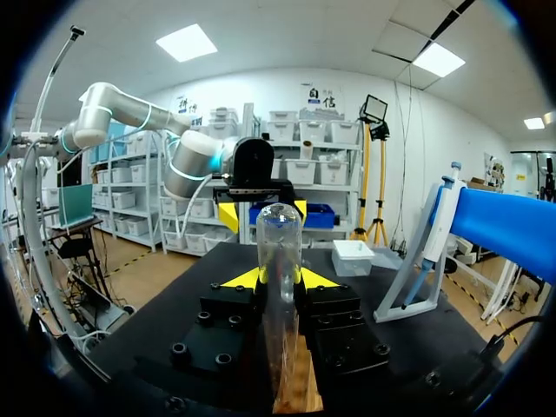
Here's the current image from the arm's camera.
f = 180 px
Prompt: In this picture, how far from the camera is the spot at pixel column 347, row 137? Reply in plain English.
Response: About 1.66 meters from the camera.

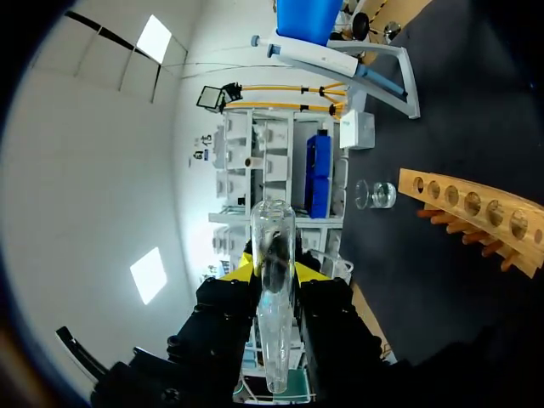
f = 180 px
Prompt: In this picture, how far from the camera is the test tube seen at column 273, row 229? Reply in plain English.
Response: About 0.10 meters from the camera.

